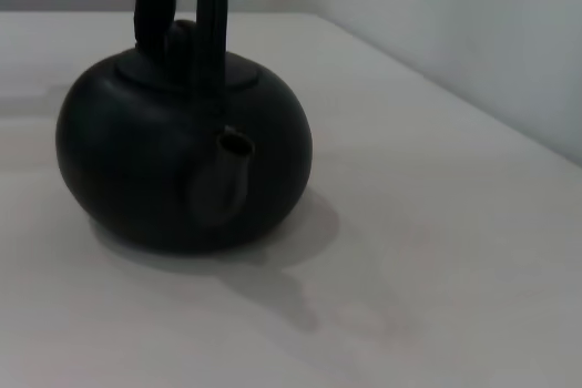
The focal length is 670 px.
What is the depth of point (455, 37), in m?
0.61
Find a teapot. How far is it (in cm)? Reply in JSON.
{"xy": [181, 155], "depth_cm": 30.4}
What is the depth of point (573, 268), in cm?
38.0
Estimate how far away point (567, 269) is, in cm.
37.8
